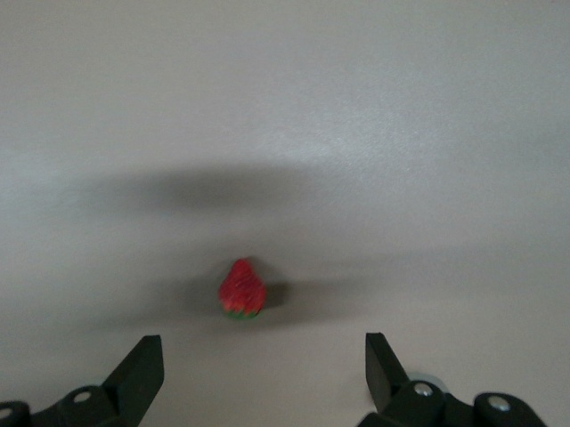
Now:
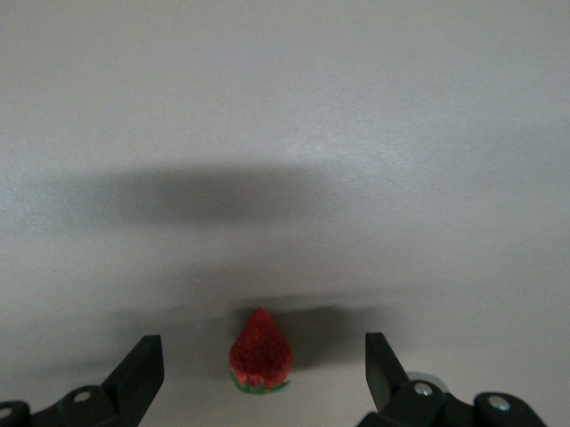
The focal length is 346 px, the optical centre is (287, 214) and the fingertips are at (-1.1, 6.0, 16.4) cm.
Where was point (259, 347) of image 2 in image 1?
[240, 284]
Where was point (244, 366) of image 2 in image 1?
[228, 298]
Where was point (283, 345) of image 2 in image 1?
[259, 282]
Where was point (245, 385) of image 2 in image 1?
[228, 311]
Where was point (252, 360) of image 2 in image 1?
[234, 293]
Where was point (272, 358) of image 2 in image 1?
[250, 292]
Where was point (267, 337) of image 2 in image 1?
[246, 277]
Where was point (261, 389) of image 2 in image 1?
[241, 314]
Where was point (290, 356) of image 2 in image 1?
[265, 290]
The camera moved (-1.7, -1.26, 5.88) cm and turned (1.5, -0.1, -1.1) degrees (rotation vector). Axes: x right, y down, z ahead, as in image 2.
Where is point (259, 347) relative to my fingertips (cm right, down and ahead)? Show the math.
Same point in image 1: (240, 284)
Lens distortion: small
With the camera's turn undone = (240, 284) rotated by (-1.5, 0.1, 1.1) degrees = (239, 293)
Parallax in y = 293 − 347 = -54 px
Pixels from centre = 293 − 214 = 79 px
Depth = (focal length × move down − pixels from centre × move ahead) ÷ parallax = (346 × (-1.26) − 79 × 5.88) ÷ (-54) = (-435.96 − 464.52) ÷ (-54) = -900.48 ÷ (-54) = 16.7 cm
Right of the camera = (x − centre x) × depth ÷ focal length = (259 − 287) × 16.7 ÷ 346 = -1.4 cm
Down from the camera = (y − centre y) × depth ÷ focal length = (347 − 214) × 16.7 ÷ 346 = 6.4 cm
From the fingertips = (right, down, depth) − fingertips = (-1.4, 6.4, 16.7) − (-1.1, 6.0, 16.4) = (-0.3, 0.4, 0.3) cm
If I closed now, would that point be between the fingertips? yes
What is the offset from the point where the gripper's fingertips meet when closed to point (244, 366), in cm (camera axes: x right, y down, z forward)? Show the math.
Same point in image 1: (228, 298)
Lens distortion: small
With the camera's turn undone = (228, 298) rotated by (-1.5, 0.1, 1.1) degrees = (227, 306)
Parallax in y = 306 − 366 = -60 px
Pixels from centre = 306 − 214 = 92 px
Depth = (focal length × move down − pixels from centre × move ahead) ÷ parallax = (346 × (-1.26) − 92 × 5.88) ÷ (-60) = (-435.96 − 540.96) ÷ (-60) = -976.92 ÷ (-60) = 16.3 cm
Right of the camera = (x − centre x) × depth ÷ focal length = (244 − 287) × 16.3 ÷ 346 = -2.0 cm
Down from the camera = (y − centre y) × depth ÷ focal length = (366 − 214) × 16.3 ÷ 346 = 7.2 cm
From the fingertips = (right, down, depth) − fingertips = (-2.0, 7.2, 16.3) − (-1.1, 6.0, 16.4) = (-0.9, 1.2, -0.1) cm
If I closed now, would that point be between the fingertips? maybe
